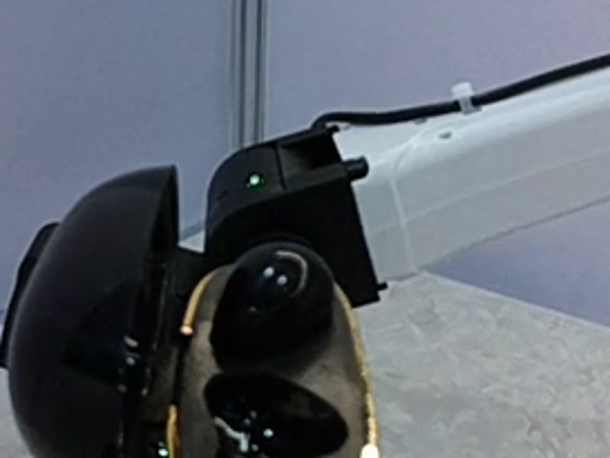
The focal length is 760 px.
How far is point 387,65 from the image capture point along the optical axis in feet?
2.795

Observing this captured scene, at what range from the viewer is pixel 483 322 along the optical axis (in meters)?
0.729

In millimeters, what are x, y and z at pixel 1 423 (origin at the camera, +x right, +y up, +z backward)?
(-232, -155, -547)

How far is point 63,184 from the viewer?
0.752 metres

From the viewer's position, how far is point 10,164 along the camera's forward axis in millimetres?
686

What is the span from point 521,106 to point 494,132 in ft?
0.064

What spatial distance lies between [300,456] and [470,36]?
76.2 centimetres

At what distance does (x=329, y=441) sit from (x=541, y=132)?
0.787 ft

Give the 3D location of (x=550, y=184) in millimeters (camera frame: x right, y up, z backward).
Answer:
(102, 17, -304)

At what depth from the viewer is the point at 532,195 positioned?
305 mm

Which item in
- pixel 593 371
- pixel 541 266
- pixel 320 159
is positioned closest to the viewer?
pixel 320 159

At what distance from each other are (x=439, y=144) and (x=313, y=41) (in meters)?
0.634

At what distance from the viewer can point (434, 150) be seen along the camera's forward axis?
29.3cm

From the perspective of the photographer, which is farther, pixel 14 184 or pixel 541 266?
pixel 541 266

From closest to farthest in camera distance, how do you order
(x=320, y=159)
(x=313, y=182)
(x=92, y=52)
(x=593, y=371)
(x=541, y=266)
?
(x=313, y=182) → (x=320, y=159) → (x=593, y=371) → (x=92, y=52) → (x=541, y=266)

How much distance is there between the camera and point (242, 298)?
3.61 inches

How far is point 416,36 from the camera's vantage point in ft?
2.694

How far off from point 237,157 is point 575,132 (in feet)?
0.481

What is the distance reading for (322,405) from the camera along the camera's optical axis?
0.085 metres

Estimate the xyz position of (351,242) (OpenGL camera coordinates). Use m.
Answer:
(0.018, -0.005, -0.295)

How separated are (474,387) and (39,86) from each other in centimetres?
48.6

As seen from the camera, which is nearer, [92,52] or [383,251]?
[383,251]
